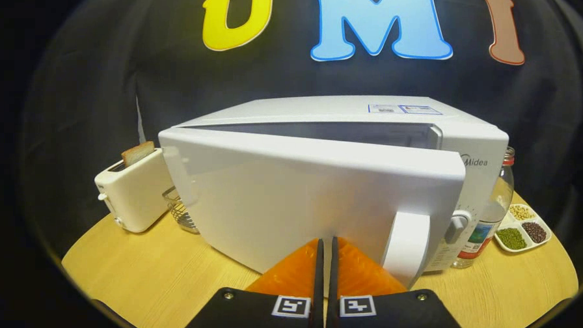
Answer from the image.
The Euclidean distance from the bottle seen at (490, 217) to the point at (465, 237) measures 4.2 centimetres.
Of the microwave seen at (366, 129) and the point at (362, 165), the one in front from the camera's view is the point at (362, 165).
The depth of the bottle seen at (490, 217) is 15.7 centimetres.
distance from the handle seen at (406, 246) to the point at (362, 165) is roughly 5.7 centimetres
Comparing the point at (221, 40) and the handle seen at (406, 246), the smaller distance from the camera belongs to the handle seen at (406, 246).
